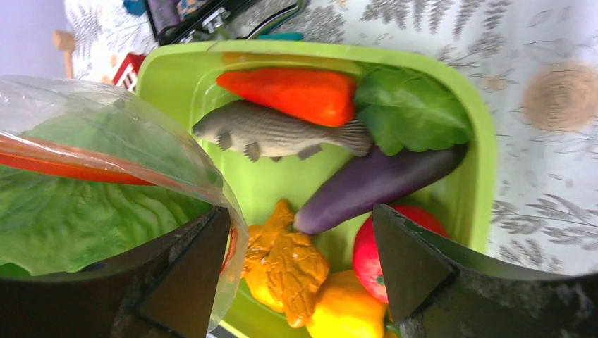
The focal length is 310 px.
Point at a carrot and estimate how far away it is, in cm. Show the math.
Position in the image: (289, 94)
Endpoints: (283, 112), (288, 67)
Size in pixels = sqrt((288 - 283)^2 + (112 - 67)^2) = 45 px
True size ≈ 3.8 cm
Distance from the camera = focal length * true size / size in pixels = 310 * 3.8 / 45 = 26.2 cm
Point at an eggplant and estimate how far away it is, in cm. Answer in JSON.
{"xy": [381, 183], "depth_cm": 23.5}
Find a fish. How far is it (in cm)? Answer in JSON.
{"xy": [275, 131], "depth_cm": 29.7}
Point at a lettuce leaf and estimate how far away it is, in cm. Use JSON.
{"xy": [412, 108], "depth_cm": 21.0}
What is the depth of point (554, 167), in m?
0.21
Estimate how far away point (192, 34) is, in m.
0.34
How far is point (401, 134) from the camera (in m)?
0.22
